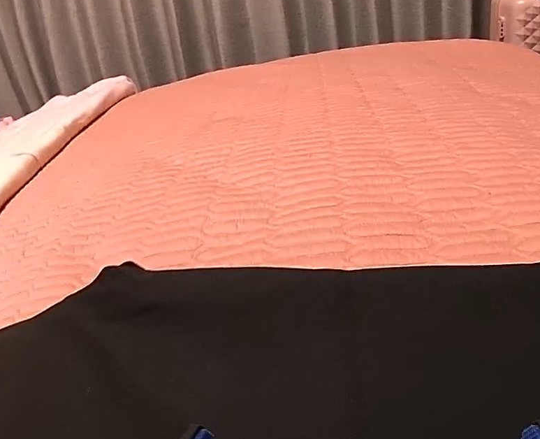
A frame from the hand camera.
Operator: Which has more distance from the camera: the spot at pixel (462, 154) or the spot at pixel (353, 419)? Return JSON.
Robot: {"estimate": "spot at pixel (462, 154)"}
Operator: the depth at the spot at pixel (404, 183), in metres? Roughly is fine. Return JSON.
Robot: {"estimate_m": 0.41}
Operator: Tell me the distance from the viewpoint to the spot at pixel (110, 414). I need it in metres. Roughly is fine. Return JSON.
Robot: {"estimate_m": 0.24}
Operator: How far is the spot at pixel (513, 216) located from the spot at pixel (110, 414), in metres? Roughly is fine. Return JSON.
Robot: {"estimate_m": 0.35}
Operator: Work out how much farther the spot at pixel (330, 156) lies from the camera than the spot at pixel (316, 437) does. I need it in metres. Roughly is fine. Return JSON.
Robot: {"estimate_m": 0.29}
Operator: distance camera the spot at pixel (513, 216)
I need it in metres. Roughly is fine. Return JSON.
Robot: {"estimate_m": 0.33}
